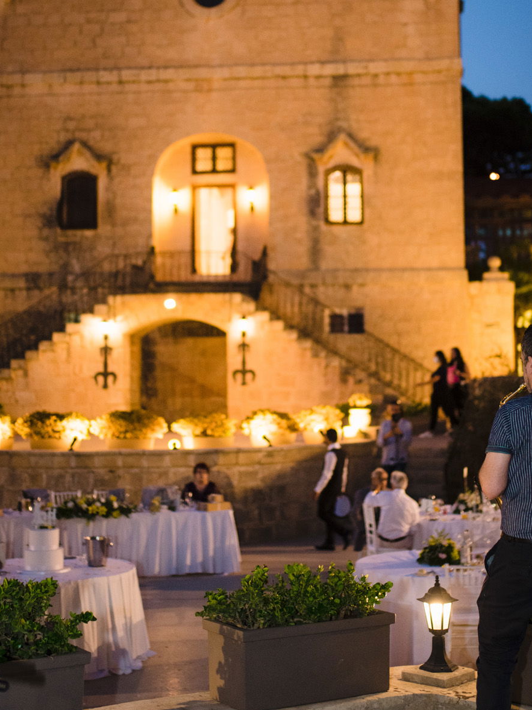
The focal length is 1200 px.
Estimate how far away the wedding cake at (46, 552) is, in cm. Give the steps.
Edges: (43, 528), (43, 571)
True size ≈ 30.2 cm
Size in the image = 571 − 528 = 43 px
Depth = focal length × true size ÷ size in the image = 1200 × 30.2 ÷ 43 = 842.8 cm
